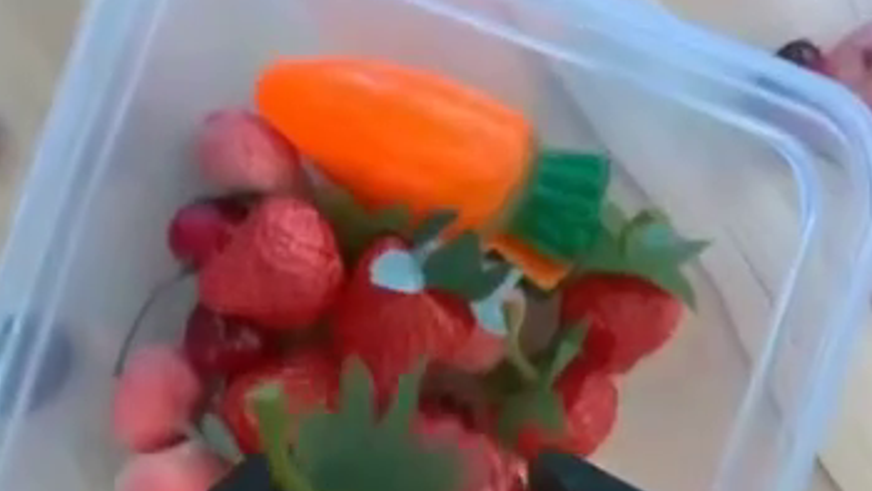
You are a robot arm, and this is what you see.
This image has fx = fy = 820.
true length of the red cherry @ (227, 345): 2.1 cm
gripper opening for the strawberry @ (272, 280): 2.7 cm
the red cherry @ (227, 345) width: 1.5 cm
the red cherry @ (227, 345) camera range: 19.4 cm
